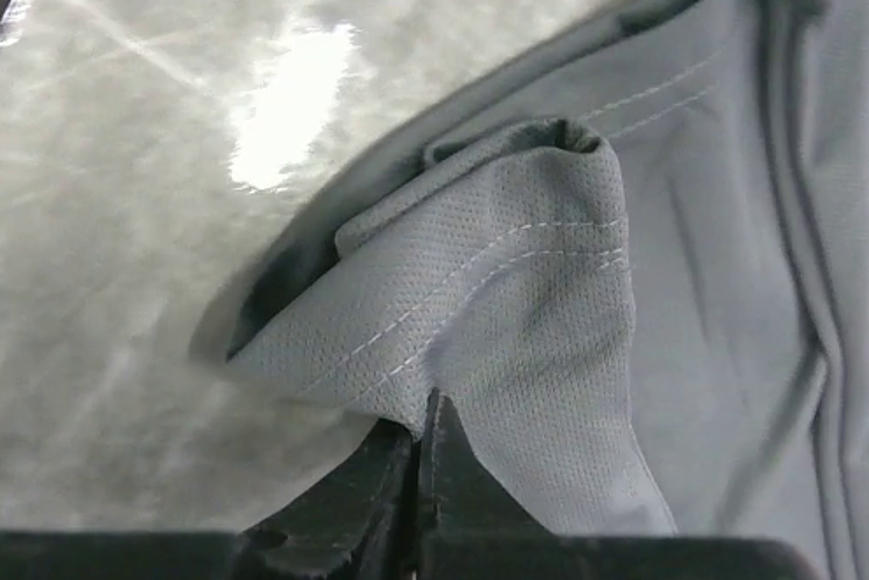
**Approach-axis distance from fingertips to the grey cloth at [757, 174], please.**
Close to 6.7 centimeters.

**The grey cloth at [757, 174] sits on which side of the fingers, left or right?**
Right, no doubt.

